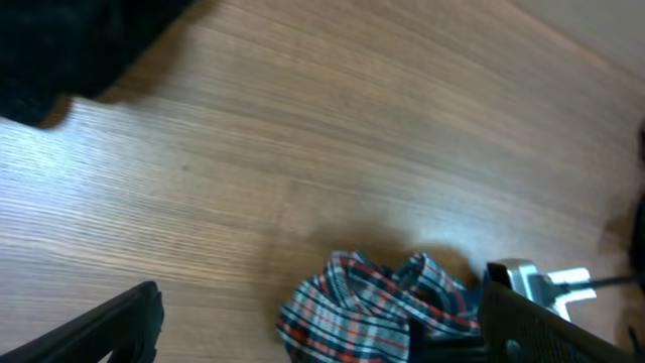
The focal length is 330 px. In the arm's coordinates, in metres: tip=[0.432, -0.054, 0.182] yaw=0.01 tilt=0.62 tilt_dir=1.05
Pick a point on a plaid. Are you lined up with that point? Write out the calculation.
Plaid: pixel (348, 313)
Where the gripper would land if it went straight down: (243, 236)
Gap right in the image ≈ 0.068 m
Gap up in the image ≈ -0.051 m
Image right, in the arm's axes = (cos(yaw), sin(yaw)) = (cos(0.01), sin(0.01)) = (1.000, 0.010)
Image up, in the arm's axes = (-sin(yaw), cos(yaw)) = (-0.010, 1.000)
Move = gap right * image right + gap up * image up = 0.068 * (1.000, 0.010) + (-0.051) * (-0.010, 1.000) = (0.069, -0.050) m
Goal = tip + move = (0.432, -0.054) + (0.069, -0.050) = (0.501, -0.104) m
Distance to move = sqrt(0.069^2 + (-0.050)^2) = 0.085 m
Lined up (within 0.02 m)? 0.085 >= 0.02, so no
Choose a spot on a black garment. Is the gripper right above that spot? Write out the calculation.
Black garment: pixel (73, 40)
Where the gripper would land if it went straight down: (243, 236)
Gap right in the image ≈ -0.105 m
Gap up in the image ≈ 0.118 m
Image right, in the arm's axes = (cos(yaw), sin(yaw)) = (cos(0.01), sin(0.01)) = (1.000, 0.010)
Image up, in the arm's axes = (-sin(yaw), cos(yaw)) = (-0.010, 1.000)
Move = gap right * image right + gap up * image up = -0.105 * (1.000, 0.010) + 0.118 * (-0.010, 1.000) = (-0.106, 0.117) m
Goal = tip + move = (0.432, -0.054) + (-0.106, 0.117) = (0.326, 0.063) m
Distance to move = sqrt((-0.106)^2 + 0.117^2) = 0.158 m
Lined up (within 0.02 m)? 0.158 >= 0.02, so no
